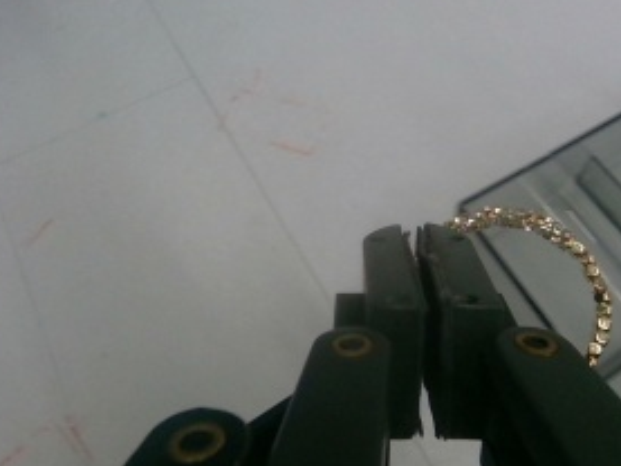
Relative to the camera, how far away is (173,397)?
0.167 m

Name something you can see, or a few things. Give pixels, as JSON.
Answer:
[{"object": "gold beaded bracelet", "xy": [575, 247]}]

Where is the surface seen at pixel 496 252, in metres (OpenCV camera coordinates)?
(0.069, 0.007, 0.174)

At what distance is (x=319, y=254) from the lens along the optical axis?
0.599 ft

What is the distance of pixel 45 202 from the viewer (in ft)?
0.672

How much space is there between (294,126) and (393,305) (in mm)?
144

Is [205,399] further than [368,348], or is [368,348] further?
[205,399]

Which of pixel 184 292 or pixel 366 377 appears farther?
pixel 184 292

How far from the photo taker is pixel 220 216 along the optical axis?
0.636 ft

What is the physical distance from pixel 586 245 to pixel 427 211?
2.38 inches

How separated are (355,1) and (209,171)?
0.113 m

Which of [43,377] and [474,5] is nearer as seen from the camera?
[43,377]

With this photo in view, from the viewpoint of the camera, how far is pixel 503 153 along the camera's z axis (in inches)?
7.58

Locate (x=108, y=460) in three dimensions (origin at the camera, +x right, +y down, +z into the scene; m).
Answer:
(-0.063, 0.072, 0.162)

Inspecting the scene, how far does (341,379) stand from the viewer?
0.210 ft

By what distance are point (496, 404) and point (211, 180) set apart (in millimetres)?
155

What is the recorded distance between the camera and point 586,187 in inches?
6.76

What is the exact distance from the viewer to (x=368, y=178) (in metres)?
0.194
